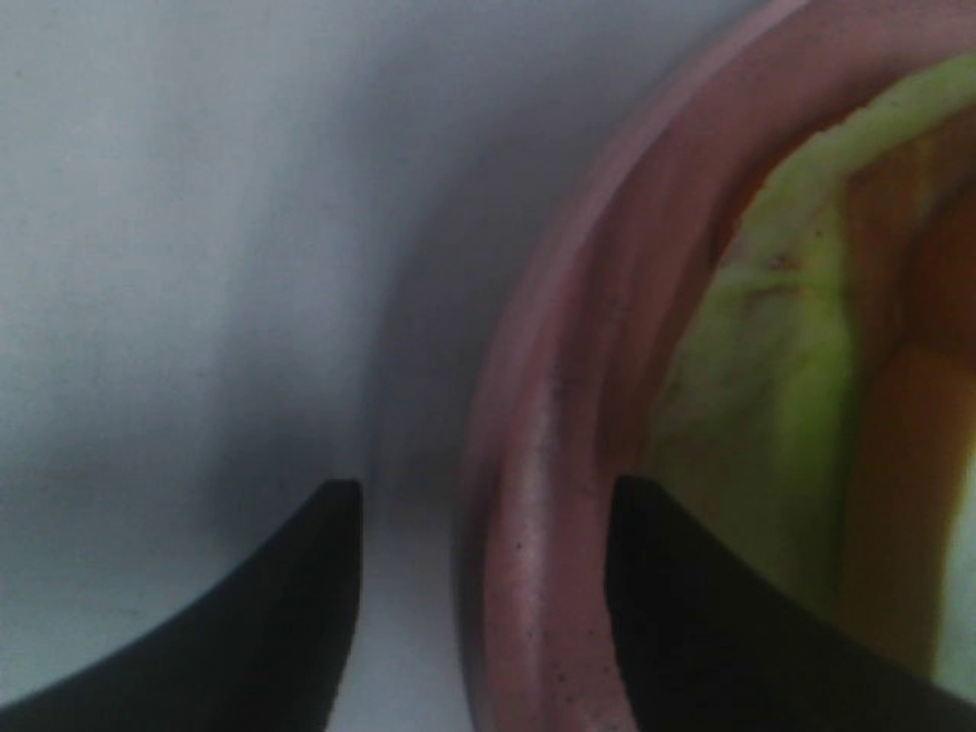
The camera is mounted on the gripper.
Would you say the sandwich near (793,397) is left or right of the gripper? Right
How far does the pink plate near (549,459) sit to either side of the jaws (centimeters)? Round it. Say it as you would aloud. Right by one centimetre
